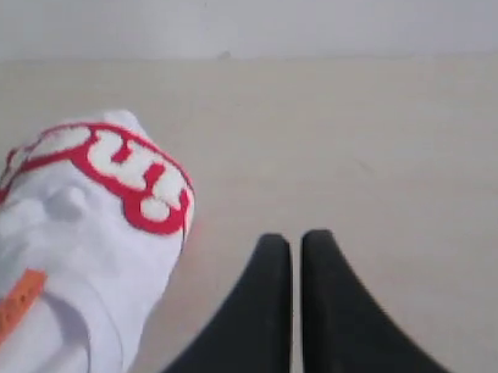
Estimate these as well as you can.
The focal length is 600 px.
### Distance the end effector must still advance to draw even with the shirt seen at (66, 250), in mm?
That'd be 187 mm.

### What left-right shift would put the TCP in line with the shirt seen at (66, 250), in mm?
Just about 125 mm left.

